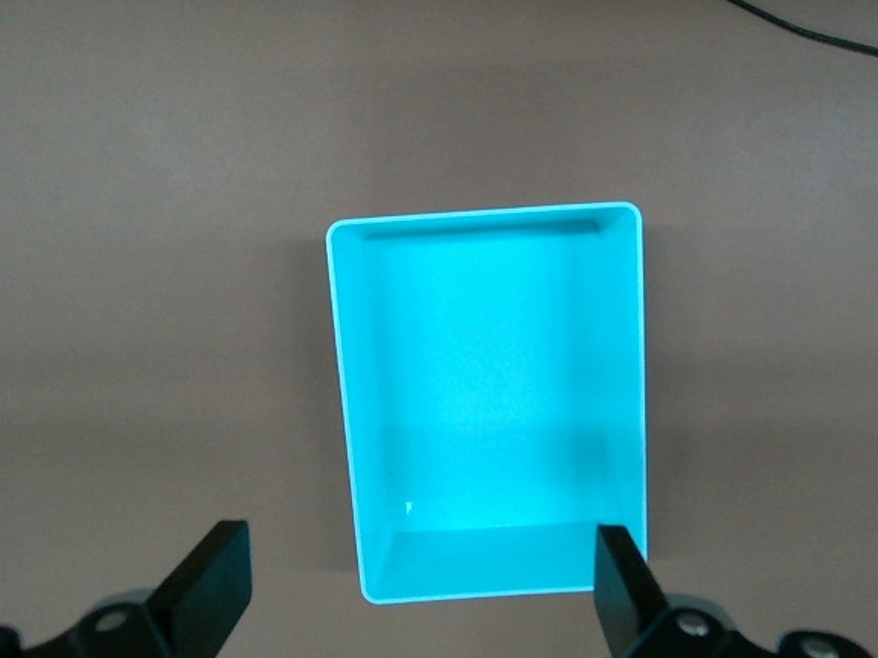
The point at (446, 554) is 4.8 cm above the table.
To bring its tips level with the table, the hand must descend 40.2 cm.
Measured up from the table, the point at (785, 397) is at 0.0 cm.
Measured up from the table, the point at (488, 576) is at 8.4 cm.
